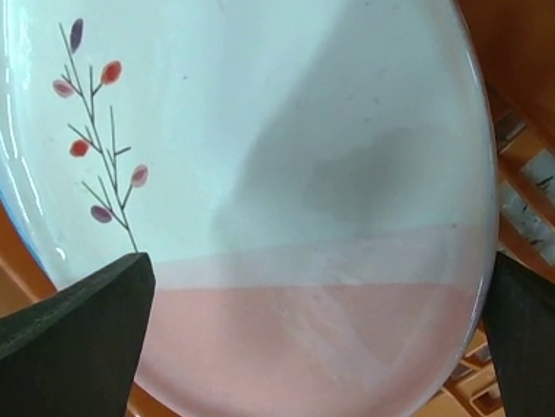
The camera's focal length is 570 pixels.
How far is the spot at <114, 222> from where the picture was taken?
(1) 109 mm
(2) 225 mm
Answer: 2
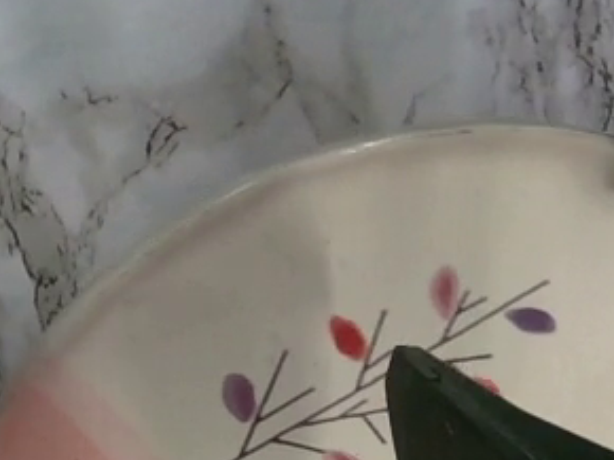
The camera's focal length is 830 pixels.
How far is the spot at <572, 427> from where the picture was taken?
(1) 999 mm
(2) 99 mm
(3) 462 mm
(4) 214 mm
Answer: 4
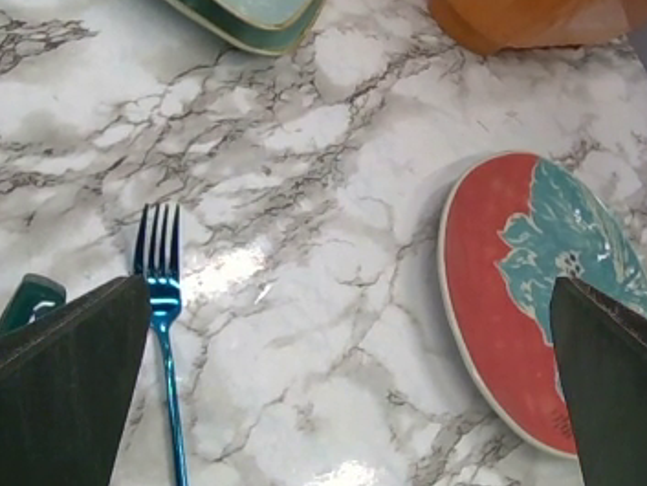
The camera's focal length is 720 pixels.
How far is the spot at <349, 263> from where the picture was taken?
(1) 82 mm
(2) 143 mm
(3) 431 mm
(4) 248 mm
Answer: 3
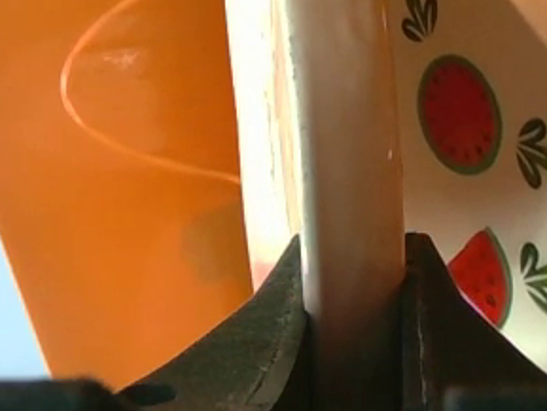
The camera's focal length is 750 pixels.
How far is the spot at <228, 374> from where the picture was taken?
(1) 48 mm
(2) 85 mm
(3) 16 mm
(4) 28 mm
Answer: 2
